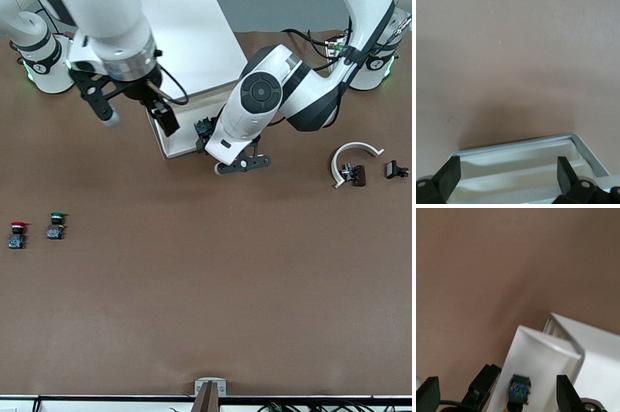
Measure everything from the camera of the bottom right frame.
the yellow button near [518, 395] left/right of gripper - Right
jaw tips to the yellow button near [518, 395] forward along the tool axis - 18cm
